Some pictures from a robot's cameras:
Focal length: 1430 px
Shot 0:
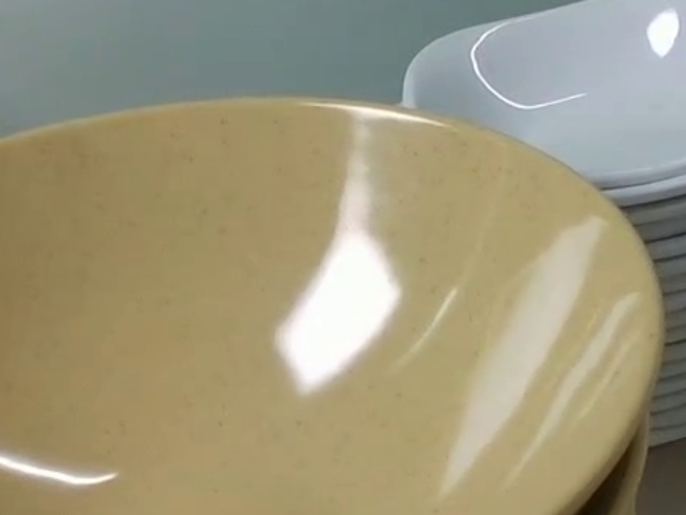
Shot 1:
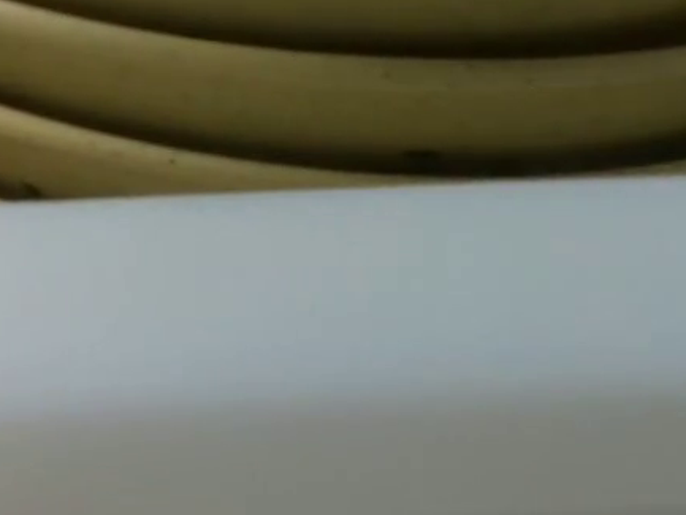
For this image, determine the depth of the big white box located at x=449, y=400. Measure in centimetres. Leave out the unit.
12.6
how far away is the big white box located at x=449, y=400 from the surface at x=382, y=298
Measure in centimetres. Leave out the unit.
1.1
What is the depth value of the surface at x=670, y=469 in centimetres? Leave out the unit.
13.4
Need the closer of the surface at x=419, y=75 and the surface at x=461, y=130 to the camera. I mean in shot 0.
surface at x=461, y=130
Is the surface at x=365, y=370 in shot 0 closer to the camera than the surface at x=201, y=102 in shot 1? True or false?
false
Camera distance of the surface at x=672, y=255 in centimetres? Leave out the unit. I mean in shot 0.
40.1
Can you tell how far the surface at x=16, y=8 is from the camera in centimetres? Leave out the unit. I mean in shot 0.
60.6
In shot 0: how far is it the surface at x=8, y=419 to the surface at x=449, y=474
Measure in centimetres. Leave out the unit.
11.7
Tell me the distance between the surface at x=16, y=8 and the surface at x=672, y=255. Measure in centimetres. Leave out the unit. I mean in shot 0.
32.1
